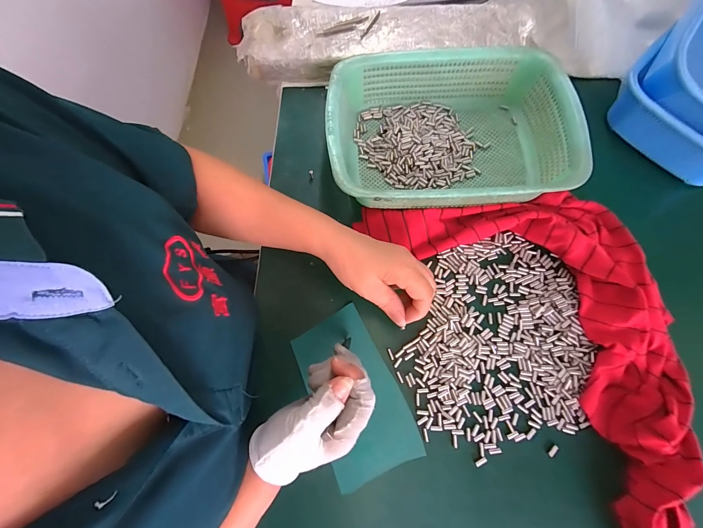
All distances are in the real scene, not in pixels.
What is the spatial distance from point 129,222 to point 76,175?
35mm

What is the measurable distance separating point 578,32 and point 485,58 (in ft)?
0.805

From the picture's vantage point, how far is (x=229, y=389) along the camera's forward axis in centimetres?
23.9

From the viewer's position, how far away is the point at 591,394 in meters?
0.346

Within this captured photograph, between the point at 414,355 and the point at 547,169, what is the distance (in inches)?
11.36

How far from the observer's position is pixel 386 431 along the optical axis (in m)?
0.353

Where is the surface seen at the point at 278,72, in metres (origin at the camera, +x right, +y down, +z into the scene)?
(-0.110, -0.288, 0.475)

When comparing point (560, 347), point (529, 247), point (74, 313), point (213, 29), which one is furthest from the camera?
point (213, 29)

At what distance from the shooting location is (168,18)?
86.9 cm

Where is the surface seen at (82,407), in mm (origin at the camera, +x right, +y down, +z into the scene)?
(-136, 72, 159)

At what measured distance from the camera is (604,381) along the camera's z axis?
1.127 ft

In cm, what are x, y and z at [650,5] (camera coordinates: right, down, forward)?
(47.0, -40.7, 49.6)

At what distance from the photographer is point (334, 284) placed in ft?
1.326

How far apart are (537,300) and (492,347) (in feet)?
0.270

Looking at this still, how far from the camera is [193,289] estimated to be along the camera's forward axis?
0.224 metres

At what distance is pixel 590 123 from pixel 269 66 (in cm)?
51.5

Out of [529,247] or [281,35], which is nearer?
[529,247]

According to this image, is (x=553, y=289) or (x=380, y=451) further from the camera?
(x=553, y=289)

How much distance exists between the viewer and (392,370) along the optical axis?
37.1 centimetres

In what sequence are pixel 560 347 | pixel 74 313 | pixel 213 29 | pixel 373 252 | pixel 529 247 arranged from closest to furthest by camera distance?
pixel 74 313
pixel 373 252
pixel 560 347
pixel 529 247
pixel 213 29

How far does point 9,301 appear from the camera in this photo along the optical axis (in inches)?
5.11

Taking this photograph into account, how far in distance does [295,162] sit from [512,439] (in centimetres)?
43.5
